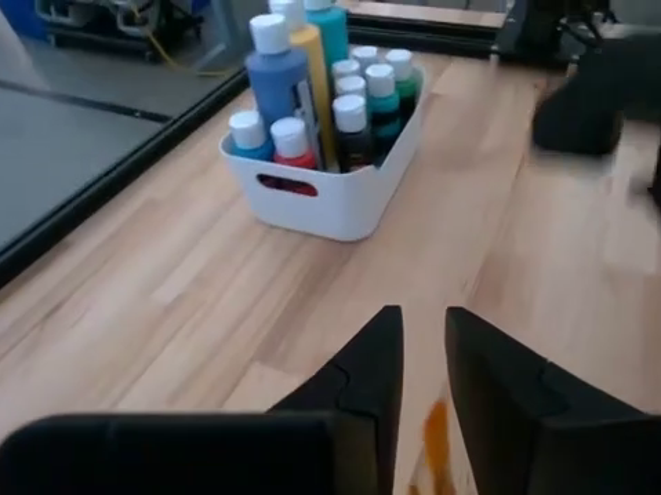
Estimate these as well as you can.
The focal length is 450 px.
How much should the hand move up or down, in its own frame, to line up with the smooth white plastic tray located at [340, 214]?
4.4 centimeters down
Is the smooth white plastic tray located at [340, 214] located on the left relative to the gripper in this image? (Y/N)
Y
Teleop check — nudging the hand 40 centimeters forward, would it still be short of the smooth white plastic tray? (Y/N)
N
